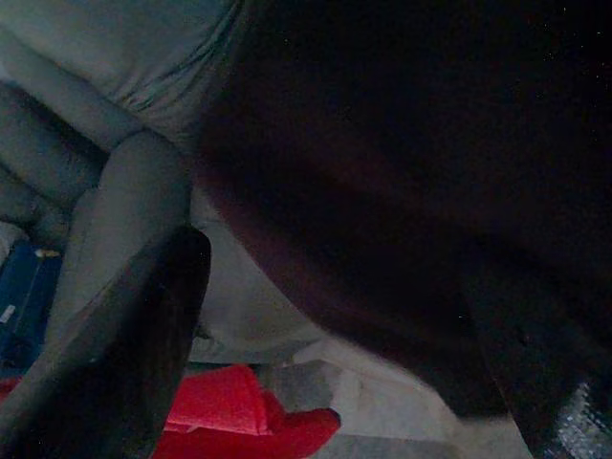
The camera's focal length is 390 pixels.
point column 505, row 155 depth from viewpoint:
9.3 cm
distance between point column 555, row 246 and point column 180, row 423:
43.7 cm
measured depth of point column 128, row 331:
5.8 cm
